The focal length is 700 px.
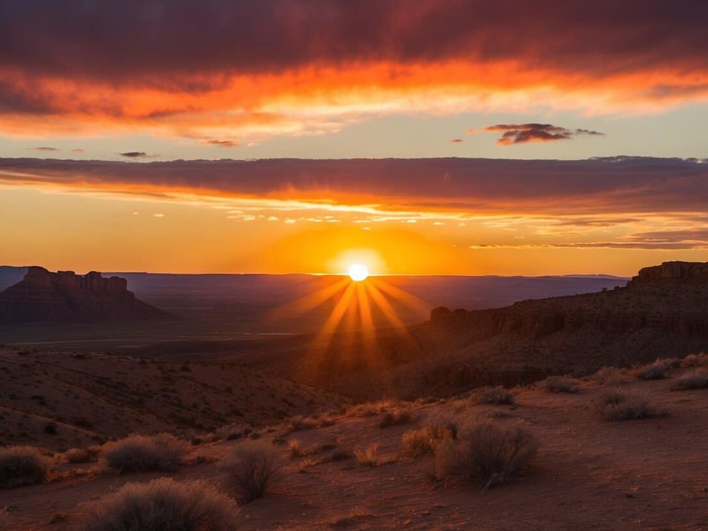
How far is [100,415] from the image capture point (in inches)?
1454

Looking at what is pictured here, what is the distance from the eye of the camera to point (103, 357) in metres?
53.6

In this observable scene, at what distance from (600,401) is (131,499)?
1081cm

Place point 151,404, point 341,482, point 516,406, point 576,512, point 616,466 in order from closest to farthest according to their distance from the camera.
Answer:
point 576,512
point 616,466
point 341,482
point 516,406
point 151,404

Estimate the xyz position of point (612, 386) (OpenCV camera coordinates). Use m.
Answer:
(7.72, 3.60, 20.89)

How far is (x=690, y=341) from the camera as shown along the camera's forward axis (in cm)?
5766

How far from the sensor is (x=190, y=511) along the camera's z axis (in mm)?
9022

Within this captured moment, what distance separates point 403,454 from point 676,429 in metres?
5.30

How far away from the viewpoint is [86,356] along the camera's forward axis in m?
53.6

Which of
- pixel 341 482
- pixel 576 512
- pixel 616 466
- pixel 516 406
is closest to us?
pixel 576 512

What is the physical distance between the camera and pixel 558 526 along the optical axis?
28.5 feet

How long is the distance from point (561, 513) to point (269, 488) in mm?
5724

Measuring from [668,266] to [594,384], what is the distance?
206 feet

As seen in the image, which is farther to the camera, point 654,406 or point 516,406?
point 516,406

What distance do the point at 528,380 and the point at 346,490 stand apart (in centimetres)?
4440

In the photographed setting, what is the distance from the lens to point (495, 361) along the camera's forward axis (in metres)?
62.5

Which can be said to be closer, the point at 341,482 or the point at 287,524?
the point at 287,524

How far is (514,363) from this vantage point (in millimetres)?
59859

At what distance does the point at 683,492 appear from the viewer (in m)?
9.28

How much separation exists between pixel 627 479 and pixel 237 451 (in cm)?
675

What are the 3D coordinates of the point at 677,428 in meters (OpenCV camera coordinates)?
(6.29, 3.16, 13.60)

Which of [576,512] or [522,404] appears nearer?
[576,512]

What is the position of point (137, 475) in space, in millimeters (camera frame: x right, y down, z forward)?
(-5038, 4905, 16226)
